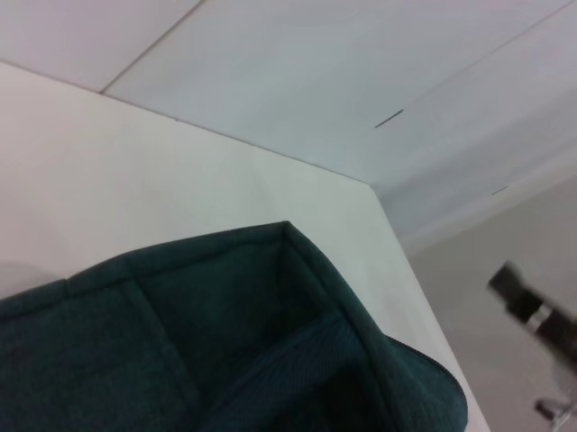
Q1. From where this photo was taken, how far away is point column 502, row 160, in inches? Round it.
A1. 42 in

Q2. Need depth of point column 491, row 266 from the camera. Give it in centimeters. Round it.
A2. 151 cm

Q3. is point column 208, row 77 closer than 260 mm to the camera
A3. no

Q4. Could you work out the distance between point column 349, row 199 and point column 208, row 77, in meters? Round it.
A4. 0.38 m

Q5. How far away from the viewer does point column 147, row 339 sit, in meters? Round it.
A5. 0.34 m

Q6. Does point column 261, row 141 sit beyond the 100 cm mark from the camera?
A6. no

